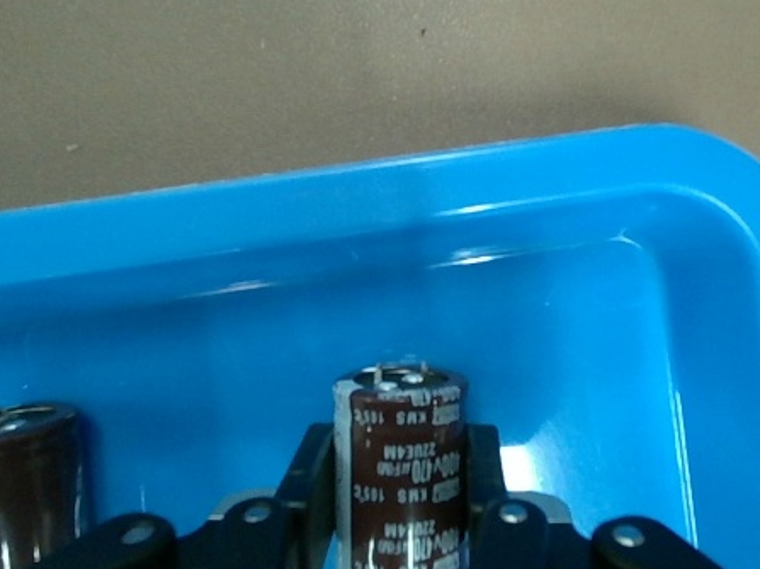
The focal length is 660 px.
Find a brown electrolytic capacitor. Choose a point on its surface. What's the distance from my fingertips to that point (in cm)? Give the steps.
Where the fingertips would meet: pixel (401, 485), depth ≈ 16.4 cm
Brown electrolytic capacitor: pixel (400, 476), depth ≈ 13.3 cm
Forward = object depth − fingertip depth = 13.3 − 16.4 = -3.1 cm
Right of the fingertips ≈ 0.2 cm
Down from the fingertips ≈ -1.4 cm
Straight-line distance = √(forward² + right² + down²) = √((-3.1)² + 0.2² + (-1.4)²) = 3.4 cm
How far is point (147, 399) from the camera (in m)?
0.16
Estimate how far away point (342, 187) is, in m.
0.13
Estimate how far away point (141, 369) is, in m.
0.16
